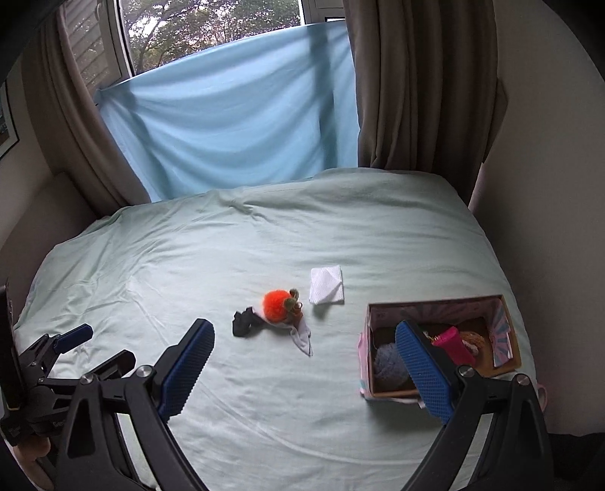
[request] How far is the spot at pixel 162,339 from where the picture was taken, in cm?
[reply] 50.4 cm
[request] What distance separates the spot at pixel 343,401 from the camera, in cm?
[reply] 38.1 cm
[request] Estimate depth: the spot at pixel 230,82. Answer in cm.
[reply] 71.0 cm
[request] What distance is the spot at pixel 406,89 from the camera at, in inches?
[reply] 21.8 in
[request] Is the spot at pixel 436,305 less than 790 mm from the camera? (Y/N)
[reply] Y
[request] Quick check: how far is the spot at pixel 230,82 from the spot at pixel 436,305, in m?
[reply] 1.032 m
